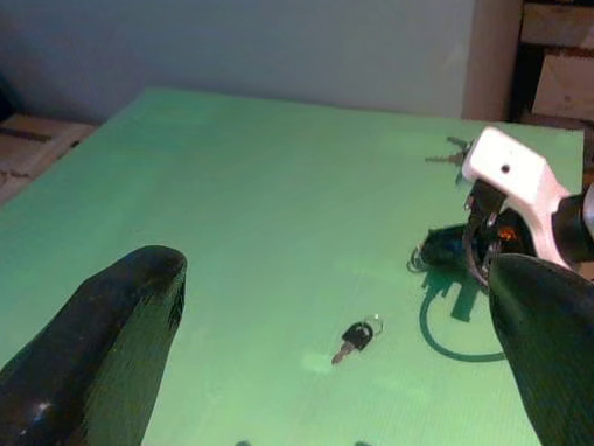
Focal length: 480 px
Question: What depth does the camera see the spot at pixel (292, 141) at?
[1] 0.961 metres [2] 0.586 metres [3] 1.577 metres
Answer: 2

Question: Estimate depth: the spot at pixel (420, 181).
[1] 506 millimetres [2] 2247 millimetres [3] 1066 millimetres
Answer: 1

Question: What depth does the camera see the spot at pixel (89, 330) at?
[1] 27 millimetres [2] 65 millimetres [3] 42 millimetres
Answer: 2

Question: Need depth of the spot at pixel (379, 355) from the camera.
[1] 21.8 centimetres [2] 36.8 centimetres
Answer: 2

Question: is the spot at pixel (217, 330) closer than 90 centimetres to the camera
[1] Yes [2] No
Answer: 1

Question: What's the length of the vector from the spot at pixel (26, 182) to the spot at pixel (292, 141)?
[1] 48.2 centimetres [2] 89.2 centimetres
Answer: 1

